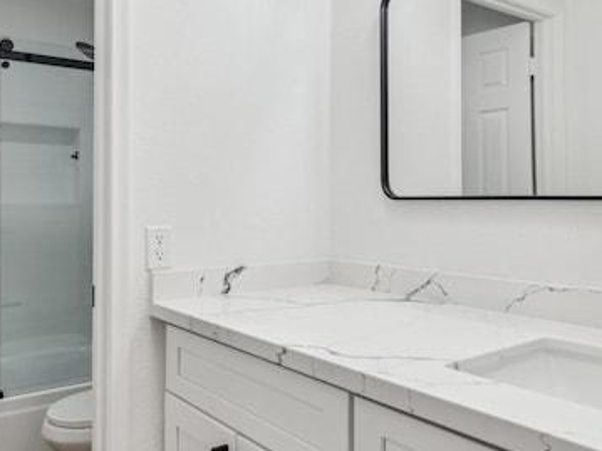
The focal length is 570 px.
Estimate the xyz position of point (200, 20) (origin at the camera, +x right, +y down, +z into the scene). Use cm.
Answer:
(-29, -61, 171)

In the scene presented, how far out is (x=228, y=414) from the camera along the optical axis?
1.34m

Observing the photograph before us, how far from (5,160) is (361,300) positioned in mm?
2398

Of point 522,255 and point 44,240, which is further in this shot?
point 44,240

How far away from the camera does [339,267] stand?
195 centimetres

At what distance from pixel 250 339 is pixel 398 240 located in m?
0.68

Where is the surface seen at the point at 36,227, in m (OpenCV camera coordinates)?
(-1.42, 0.00, 3.28)

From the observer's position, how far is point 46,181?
10.9ft

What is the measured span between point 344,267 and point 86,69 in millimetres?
2197

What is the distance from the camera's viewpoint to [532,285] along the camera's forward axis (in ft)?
4.39

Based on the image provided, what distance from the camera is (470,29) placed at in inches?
59.0

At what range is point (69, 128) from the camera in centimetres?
333

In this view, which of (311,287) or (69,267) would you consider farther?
(69,267)

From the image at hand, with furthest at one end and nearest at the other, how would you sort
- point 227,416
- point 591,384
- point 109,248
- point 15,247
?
point 15,247 > point 109,248 > point 227,416 > point 591,384

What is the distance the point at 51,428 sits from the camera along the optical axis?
219 centimetres

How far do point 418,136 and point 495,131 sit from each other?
0.27m

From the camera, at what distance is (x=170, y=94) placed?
5.47ft

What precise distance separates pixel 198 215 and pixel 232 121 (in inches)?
12.0

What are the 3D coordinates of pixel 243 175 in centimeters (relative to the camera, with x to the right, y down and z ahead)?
(-17, -16, 181)

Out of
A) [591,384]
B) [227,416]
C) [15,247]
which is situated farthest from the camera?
[15,247]

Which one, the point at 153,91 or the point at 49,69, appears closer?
the point at 153,91

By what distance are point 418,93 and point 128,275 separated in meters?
0.97

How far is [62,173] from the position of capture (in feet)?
11.0
